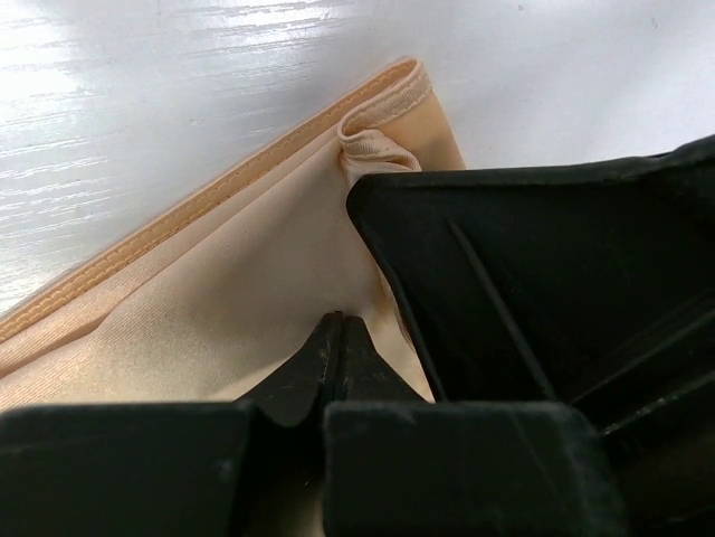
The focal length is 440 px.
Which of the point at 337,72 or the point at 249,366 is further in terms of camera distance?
the point at 249,366

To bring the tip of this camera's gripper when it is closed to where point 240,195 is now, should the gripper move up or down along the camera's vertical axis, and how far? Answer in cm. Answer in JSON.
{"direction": "up", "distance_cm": 3.8}

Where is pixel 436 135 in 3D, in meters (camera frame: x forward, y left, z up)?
(0.131, -0.023, 0.042)

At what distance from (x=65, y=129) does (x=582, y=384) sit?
0.390 feet

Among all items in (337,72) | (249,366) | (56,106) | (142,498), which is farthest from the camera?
(249,366)

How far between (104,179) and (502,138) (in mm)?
122

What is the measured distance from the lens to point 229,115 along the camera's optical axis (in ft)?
0.366

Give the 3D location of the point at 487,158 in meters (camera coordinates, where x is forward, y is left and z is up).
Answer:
(0.151, -0.044, 0.040)

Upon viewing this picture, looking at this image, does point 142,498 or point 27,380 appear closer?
point 142,498

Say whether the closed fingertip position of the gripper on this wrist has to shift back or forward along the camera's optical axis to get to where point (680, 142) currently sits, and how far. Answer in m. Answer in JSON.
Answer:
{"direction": "forward", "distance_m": 0.043}

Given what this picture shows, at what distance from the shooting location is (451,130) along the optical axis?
5.53 inches

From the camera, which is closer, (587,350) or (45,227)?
(587,350)

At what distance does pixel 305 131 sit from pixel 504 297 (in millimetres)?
69

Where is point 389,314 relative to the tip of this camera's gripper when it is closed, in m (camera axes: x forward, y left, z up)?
(0.005, -0.016, 0.002)

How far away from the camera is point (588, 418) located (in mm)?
68

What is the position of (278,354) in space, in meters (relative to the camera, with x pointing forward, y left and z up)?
(0.143, 0.027, -0.026)

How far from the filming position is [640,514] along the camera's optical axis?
5.9cm

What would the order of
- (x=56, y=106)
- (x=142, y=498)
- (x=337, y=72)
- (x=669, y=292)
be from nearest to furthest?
(x=142, y=498), (x=669, y=292), (x=56, y=106), (x=337, y=72)

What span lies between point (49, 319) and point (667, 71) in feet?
0.750

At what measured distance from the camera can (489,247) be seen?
0.094 m

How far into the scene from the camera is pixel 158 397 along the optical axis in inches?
5.12

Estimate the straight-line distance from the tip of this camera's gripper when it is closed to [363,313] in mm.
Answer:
7

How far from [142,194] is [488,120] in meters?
0.108

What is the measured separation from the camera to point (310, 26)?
111 mm

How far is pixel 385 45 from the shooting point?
0.396 ft

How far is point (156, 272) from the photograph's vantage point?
4.60 inches

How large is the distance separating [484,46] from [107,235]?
12.1 cm
